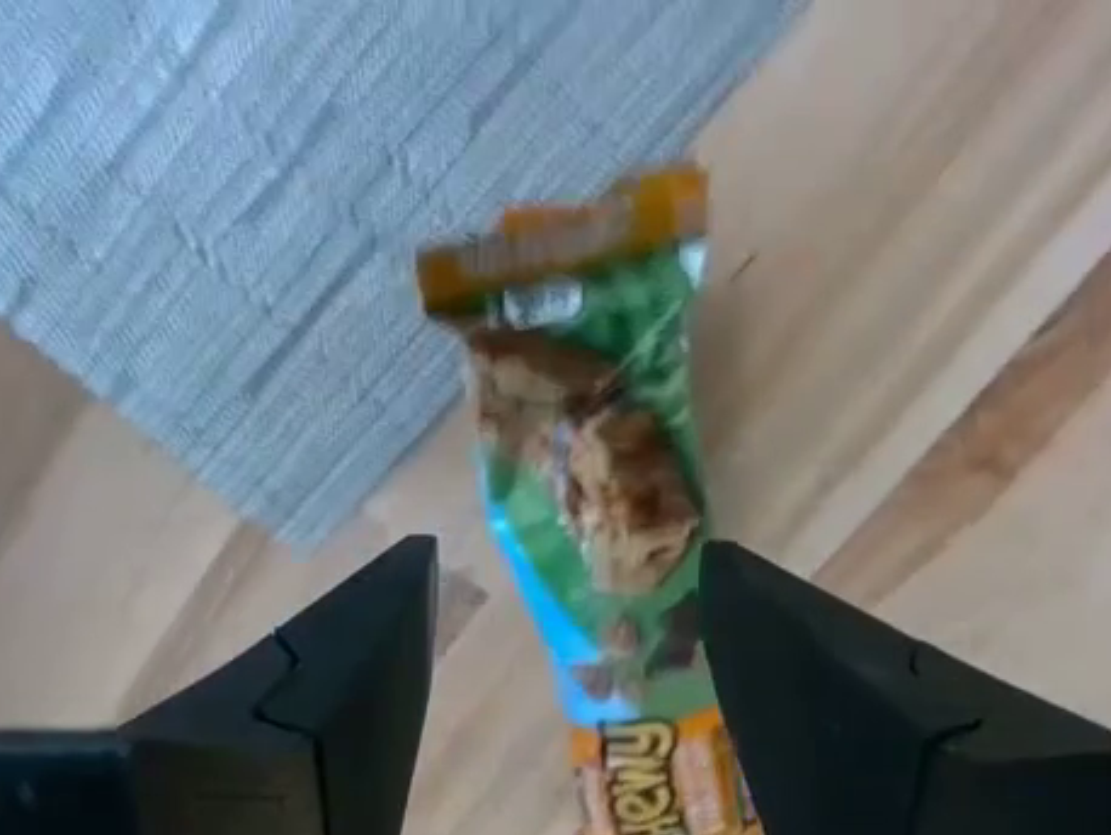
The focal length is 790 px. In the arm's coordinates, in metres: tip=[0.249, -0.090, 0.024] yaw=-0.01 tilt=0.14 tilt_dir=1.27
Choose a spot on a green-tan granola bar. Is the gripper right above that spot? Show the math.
Green-tan granola bar: pixel (583, 438)
Spot straight below the gripper: (580, 575)
Gap right in the image ≈ 0.001 m
Gap up in the image ≈ 0.020 m
Image right, in the arm's axes = (cos(yaw), sin(yaw)) = (cos(-0.01), sin(-0.01)) = (1.000, -0.010)
Image up, in the arm's axes = (-sin(yaw), cos(yaw)) = (0.010, 1.000)
Move = gap right × image right + gap up × image up = 0.001 × (1.000, -0.010) + 0.020 × (0.010, 1.000) = (0.001, 0.020) m
Target = tip + move = (0.249, -0.090) + (0.001, 0.020) = (0.250, -0.070) m
Distance to move = √(0.001² + 0.020²) = 0.02002 m
Lined up (within 0.02 m)? 0.02002 ≥ 0.02, so no
